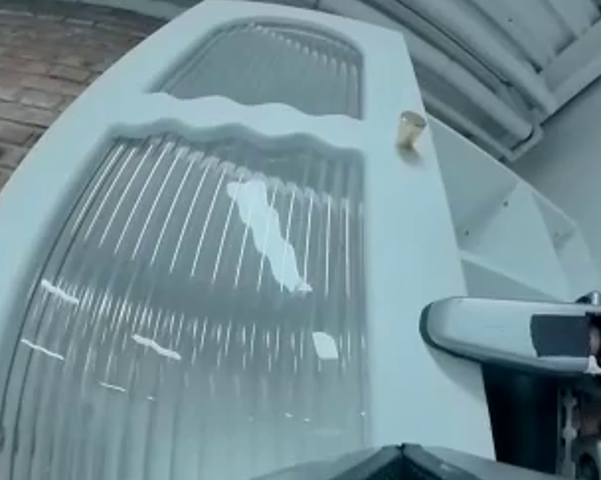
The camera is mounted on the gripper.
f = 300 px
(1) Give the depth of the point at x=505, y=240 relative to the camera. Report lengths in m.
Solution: It's roughly 0.543 metres from the lens.
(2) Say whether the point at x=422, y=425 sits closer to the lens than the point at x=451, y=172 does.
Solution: Yes.
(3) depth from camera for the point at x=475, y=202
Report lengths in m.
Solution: The camera is 0.607 metres from the point at x=475, y=202.
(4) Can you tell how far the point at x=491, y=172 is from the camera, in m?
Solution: Roughly 0.544 metres from the viewpoint.
